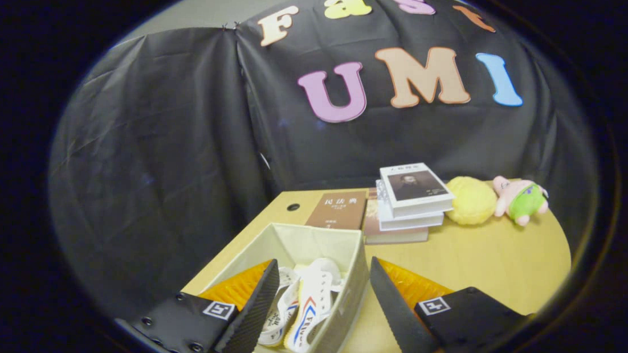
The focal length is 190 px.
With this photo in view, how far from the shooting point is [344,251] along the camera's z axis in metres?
0.301

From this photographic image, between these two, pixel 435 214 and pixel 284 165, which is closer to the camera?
pixel 435 214

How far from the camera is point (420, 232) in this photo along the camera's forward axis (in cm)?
38.0

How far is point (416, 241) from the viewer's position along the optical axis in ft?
1.279

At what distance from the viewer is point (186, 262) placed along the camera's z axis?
0.607 meters

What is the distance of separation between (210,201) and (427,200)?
886mm

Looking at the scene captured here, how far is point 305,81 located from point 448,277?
105.9 centimetres

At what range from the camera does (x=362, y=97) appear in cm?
76.7

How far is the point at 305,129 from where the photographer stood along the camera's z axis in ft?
3.202

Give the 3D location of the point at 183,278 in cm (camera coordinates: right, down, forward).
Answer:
(-60.8, 50.3, 55.8)

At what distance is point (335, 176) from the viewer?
3.339 feet

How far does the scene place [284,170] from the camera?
3.621 ft

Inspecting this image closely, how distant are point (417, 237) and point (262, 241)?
1.182ft

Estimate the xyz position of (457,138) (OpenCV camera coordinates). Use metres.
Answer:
(0.621, -0.210, 0.626)

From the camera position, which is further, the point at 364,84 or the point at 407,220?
the point at 364,84

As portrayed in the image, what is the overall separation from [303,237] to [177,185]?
0.679 m

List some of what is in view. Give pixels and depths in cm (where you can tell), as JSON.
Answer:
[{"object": "yellow plush", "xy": [472, 200], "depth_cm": 34.9}, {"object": "brown book", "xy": [338, 212], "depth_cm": 56.7}, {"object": "open grey storage box", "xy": [351, 298], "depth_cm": 20.2}, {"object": "pink-and-green plush toy", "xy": [521, 198]}]

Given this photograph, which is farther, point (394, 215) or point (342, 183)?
point (342, 183)
